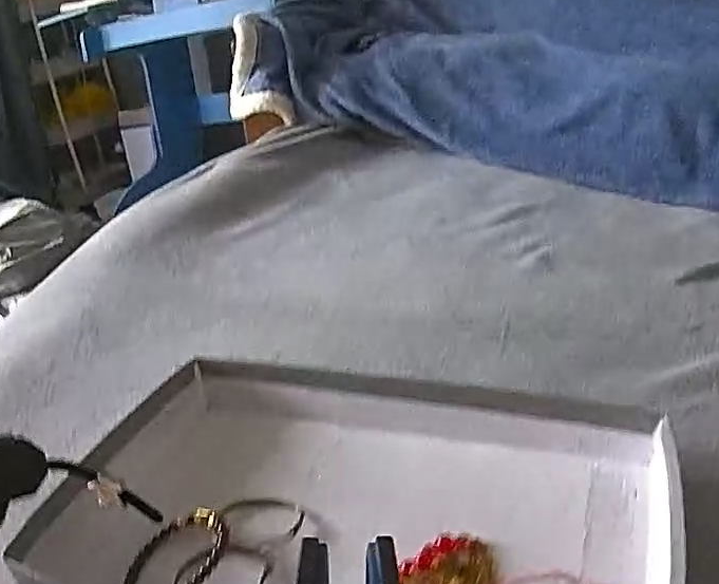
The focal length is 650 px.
### What's the depth to point (x=345, y=337)?
49.0 cm or so.

### Which of point (x=84, y=343) and point (x=317, y=172) is at the front, depth-wise?
Closer: point (x=84, y=343)

### Report the depth value at point (x=663, y=448).
Point (x=663, y=448) sits about 29.4 cm away.

### How far away from the viewer does point (x=250, y=519) sit?
Roughly 31.9 cm from the viewpoint.

### how far between point (x=345, y=337) and point (x=377, y=161)
Roughly 50.4 cm.

